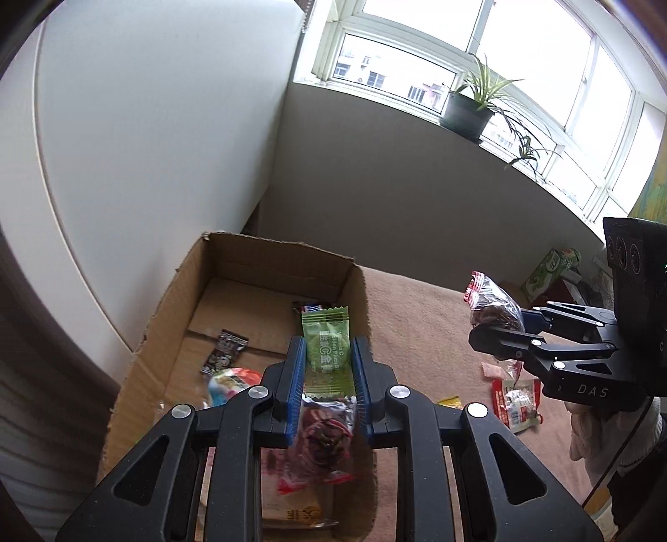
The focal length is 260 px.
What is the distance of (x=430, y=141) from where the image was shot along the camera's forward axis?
23.20 inches

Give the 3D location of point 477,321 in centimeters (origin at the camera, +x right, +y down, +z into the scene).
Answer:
(9.4, 2.8, 14.2)

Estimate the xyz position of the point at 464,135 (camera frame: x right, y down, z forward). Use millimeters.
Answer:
(385, -403, 575)

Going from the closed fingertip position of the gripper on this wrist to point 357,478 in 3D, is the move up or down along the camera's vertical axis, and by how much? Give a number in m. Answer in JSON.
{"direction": "down", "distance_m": 0.100}

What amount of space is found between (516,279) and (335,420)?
111.8 centimetres

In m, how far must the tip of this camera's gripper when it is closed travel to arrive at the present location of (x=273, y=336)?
0.13

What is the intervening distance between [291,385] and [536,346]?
0.419ft

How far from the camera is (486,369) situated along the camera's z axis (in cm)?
27.5

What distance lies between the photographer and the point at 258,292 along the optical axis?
0.28 metres

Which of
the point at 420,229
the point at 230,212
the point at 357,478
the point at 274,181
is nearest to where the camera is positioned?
the point at 357,478

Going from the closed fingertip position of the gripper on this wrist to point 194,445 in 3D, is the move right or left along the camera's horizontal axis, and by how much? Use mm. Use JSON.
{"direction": "left", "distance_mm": 41}

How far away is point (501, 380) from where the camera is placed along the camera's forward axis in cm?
26.7

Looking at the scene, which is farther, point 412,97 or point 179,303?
point 412,97

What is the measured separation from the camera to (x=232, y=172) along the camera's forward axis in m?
0.39

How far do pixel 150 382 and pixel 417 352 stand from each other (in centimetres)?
27.0

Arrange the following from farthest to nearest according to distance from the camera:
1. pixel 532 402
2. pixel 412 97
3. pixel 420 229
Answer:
pixel 412 97 → pixel 420 229 → pixel 532 402

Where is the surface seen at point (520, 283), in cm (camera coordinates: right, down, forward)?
(85.5, 2.8, 91.6)

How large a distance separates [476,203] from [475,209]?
2.4 cm

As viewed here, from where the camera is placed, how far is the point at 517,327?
136 millimetres

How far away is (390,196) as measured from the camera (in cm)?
71.5

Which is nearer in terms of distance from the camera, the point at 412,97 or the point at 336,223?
the point at 336,223

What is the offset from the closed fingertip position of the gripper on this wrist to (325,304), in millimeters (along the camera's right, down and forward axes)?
(-4, -4, 159)

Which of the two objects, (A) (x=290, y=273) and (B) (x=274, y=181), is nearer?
(A) (x=290, y=273)

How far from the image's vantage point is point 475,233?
0.77 metres

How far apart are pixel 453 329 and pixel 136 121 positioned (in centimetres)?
41.1

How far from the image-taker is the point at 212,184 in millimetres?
322

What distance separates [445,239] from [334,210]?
38.6cm
